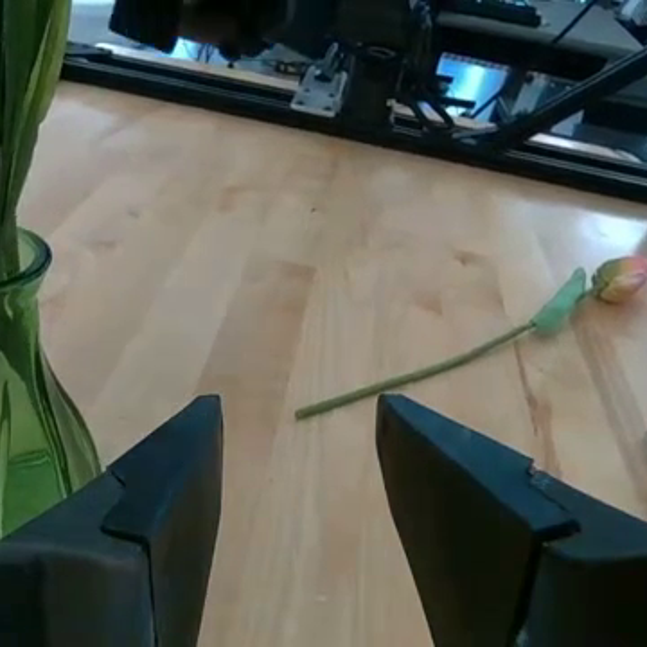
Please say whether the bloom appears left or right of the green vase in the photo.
right

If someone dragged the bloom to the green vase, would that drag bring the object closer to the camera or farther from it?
closer

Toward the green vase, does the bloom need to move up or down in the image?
down

